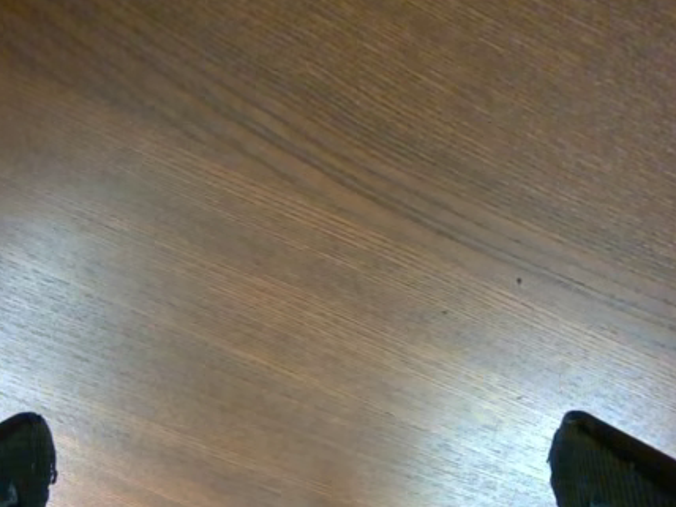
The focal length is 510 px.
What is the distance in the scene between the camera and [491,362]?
0.272 metres

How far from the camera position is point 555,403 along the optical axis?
0.918 ft

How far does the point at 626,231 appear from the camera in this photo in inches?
9.54

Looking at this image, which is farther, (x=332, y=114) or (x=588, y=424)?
(x=332, y=114)

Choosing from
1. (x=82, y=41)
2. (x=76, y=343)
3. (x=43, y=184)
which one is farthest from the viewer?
(x=76, y=343)

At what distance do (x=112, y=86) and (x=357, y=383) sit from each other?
0.192 meters

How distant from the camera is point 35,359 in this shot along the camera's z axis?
11.20 inches

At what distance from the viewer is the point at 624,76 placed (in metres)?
0.218

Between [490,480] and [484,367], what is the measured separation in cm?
7.9

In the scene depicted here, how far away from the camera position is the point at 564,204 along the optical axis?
23.9 cm

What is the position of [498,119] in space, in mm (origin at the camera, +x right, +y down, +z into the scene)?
(69, -58, 226)

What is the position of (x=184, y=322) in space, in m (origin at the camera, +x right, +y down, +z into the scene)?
(-0.083, 0.037, 0.271)

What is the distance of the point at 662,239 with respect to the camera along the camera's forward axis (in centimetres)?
24.3

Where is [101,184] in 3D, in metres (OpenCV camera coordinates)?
(-0.115, -0.034, 0.243)

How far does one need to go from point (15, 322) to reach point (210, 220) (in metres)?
0.134

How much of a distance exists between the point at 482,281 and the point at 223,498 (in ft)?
0.690

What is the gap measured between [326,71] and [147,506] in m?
0.289

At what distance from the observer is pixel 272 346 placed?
0.899 feet

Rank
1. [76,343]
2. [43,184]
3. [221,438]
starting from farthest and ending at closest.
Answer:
[221,438], [76,343], [43,184]

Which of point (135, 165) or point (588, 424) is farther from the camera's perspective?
point (135, 165)

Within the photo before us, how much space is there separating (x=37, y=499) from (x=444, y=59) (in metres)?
0.205

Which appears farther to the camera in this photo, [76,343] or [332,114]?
[76,343]

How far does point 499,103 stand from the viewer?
0.223 metres
